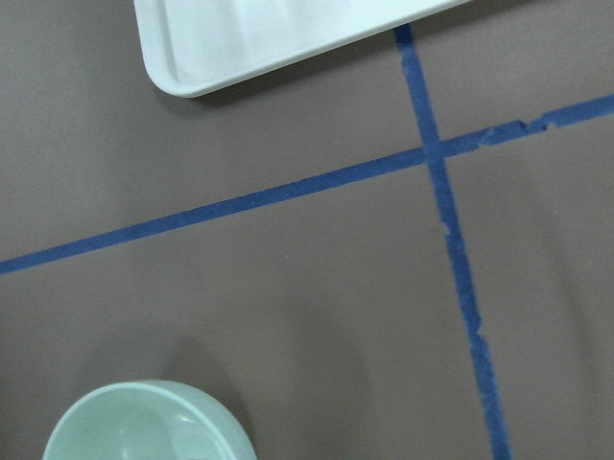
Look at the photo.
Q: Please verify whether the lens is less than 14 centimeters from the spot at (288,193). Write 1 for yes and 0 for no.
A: 0
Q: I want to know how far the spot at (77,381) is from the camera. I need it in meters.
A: ~0.320 meters.
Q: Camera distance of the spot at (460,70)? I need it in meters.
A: ~0.251 meters.
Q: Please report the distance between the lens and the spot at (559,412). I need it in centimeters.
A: ~23.1 centimeters.
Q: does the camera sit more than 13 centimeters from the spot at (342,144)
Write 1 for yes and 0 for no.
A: 1
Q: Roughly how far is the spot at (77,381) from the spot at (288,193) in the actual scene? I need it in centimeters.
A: ~20.8 centimeters.
